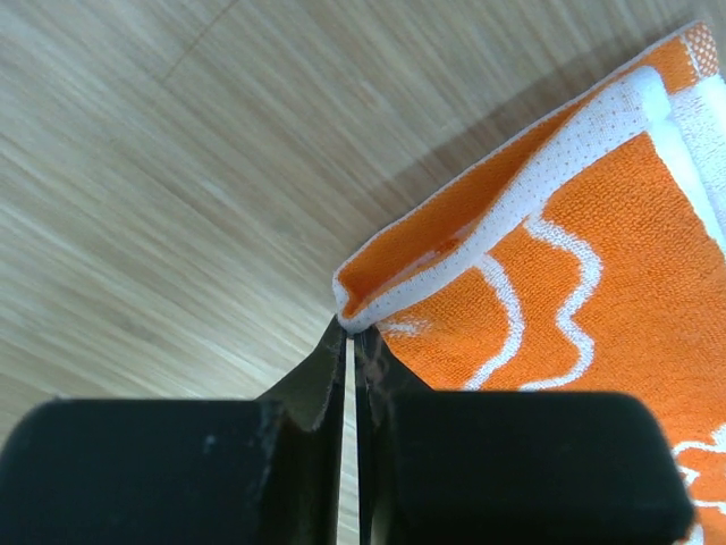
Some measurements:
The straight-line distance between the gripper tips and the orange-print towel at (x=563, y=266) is 0.072 meters.
